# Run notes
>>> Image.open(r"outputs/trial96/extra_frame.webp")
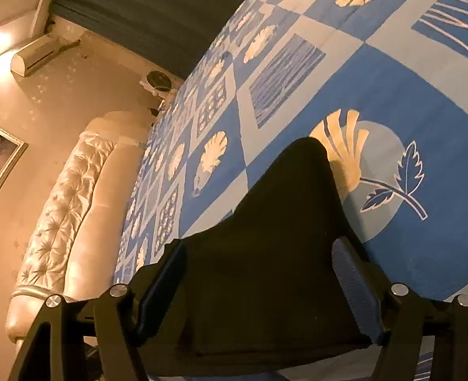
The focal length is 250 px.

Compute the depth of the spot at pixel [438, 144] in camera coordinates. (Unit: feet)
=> 0.4
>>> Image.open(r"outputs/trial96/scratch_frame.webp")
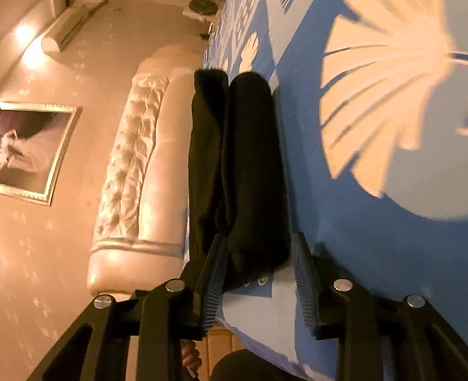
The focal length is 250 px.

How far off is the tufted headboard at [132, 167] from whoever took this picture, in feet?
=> 4.6
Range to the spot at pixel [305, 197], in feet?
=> 0.5
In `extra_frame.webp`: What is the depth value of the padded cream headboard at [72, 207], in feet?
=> 4.2
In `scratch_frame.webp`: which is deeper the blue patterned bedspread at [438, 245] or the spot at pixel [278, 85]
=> spot at pixel [278, 85]
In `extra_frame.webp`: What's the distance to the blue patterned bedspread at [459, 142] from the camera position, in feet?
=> 0.3
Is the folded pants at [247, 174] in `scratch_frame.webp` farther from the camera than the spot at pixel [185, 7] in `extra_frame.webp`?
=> No
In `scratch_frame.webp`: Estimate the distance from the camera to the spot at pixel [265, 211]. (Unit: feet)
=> 0.5
